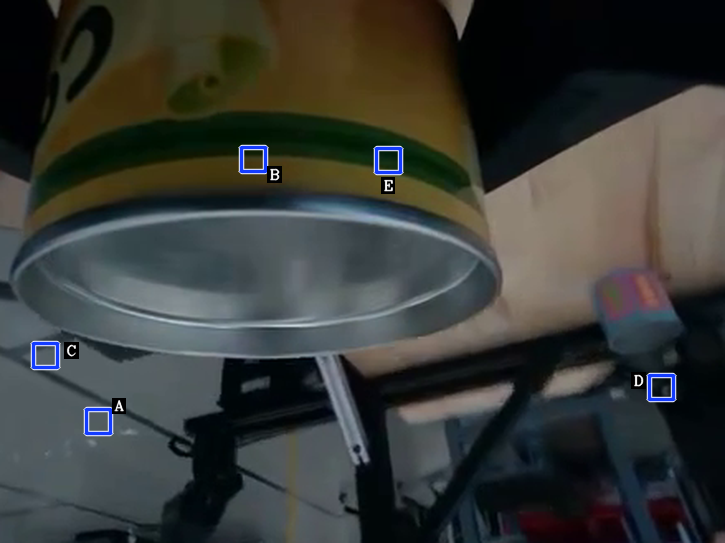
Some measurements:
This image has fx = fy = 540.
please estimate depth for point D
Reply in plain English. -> It's about 23.5 inches away.
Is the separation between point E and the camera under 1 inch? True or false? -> false
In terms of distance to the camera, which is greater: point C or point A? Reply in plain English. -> Point A lies farther out.
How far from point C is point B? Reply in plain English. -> They're about 102.5 inches apart.
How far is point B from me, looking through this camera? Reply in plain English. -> 2.3 inches from the camera.
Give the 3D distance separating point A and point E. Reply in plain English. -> They're about 128.0 inches apart.
